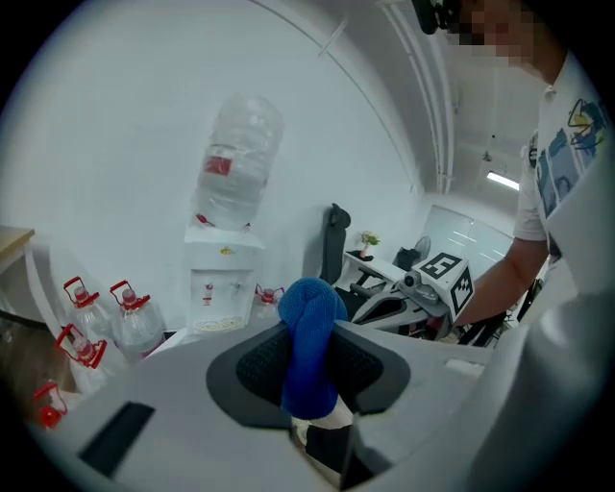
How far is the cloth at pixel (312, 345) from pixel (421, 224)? 406.1 cm
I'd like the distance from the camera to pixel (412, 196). 234.6 cm
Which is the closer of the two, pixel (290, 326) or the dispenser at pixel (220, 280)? Pixel (290, 326)
